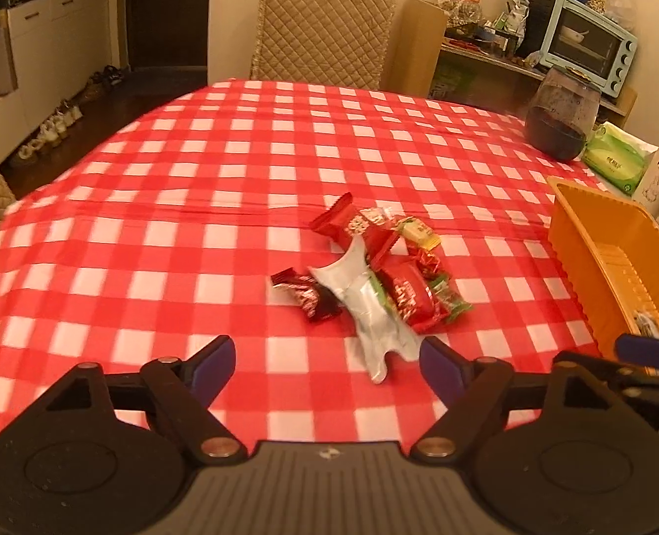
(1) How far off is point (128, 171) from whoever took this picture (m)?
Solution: I'd say 0.357m.
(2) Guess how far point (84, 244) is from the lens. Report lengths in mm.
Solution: Roughly 276mm from the viewpoint.
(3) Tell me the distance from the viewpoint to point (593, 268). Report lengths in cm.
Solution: Depth: 28.3cm.
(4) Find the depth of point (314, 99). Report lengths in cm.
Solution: About 54.8cm from the camera.
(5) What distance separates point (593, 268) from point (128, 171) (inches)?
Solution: 19.2in or so.
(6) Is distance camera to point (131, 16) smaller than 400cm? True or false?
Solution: True.
